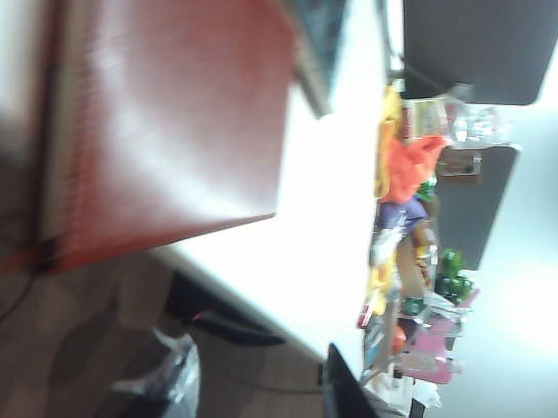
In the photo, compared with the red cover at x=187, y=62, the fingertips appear lower.
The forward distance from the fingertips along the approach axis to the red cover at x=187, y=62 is 149mm.
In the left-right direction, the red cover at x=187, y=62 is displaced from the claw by 47mm left.
